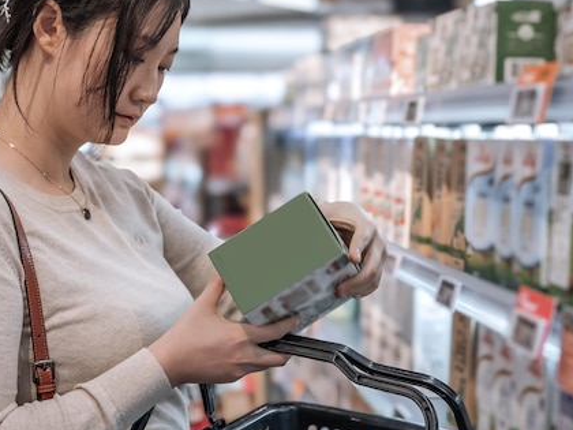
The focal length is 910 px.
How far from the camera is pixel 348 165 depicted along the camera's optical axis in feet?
10.8

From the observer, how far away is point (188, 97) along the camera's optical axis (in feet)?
43.1

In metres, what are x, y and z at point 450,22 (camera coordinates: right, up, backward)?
(0.41, 0.48, -2.24)

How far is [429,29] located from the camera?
2497 millimetres

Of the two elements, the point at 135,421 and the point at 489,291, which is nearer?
the point at 135,421

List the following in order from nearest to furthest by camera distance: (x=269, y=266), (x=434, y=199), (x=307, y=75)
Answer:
1. (x=269, y=266)
2. (x=434, y=199)
3. (x=307, y=75)

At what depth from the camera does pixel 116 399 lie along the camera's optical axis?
3.63 ft

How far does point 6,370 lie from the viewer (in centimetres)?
109

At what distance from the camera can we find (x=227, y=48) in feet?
42.5

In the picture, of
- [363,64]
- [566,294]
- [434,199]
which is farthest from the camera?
[363,64]

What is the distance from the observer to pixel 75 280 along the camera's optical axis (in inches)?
48.9

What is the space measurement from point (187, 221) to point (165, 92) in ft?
38.8

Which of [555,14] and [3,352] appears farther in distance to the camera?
[555,14]

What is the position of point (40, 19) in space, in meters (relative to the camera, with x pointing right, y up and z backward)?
(-0.33, 0.26, -1.24)

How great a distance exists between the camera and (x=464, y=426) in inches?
43.1

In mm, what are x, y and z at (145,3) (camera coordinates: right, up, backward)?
(-189, 283, -1223)

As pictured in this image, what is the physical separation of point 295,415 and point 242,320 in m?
0.38

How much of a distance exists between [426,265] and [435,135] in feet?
1.39

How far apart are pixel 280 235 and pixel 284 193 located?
3.67 m

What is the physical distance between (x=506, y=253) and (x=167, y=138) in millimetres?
8326

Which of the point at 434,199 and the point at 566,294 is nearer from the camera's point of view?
the point at 566,294

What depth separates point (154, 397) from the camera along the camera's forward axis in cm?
113

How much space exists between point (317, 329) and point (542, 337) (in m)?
1.75
